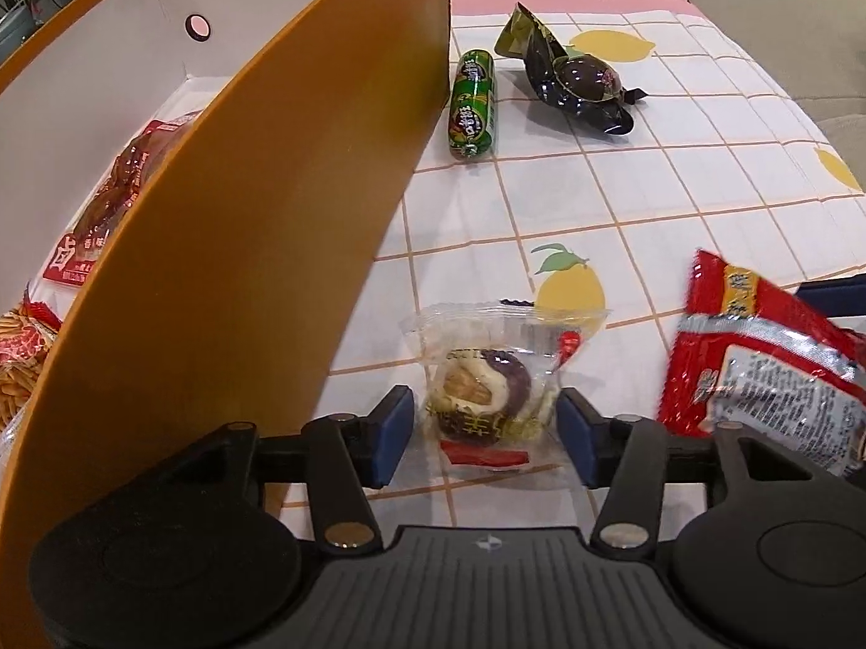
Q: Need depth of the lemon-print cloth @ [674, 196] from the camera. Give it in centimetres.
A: About 22.5 centimetres
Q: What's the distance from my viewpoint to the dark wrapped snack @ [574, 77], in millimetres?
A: About 226 millimetres
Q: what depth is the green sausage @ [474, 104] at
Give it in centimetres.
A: About 21.9 centimetres
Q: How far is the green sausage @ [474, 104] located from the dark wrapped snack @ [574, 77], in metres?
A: About 0.056 metres
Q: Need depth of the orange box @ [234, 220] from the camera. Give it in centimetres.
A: About 9.2 centimetres
